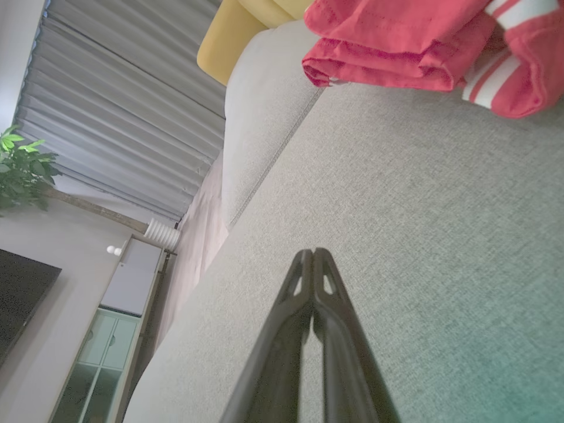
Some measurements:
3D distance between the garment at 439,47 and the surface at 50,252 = 11.4 feet
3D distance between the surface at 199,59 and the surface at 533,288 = 9.7 feet
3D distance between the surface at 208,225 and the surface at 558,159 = 8.2 feet
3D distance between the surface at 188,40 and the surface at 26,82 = 5.7 feet
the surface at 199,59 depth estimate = 8.7 feet
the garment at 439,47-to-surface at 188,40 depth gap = 10.2 feet
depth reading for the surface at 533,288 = 0.3 feet
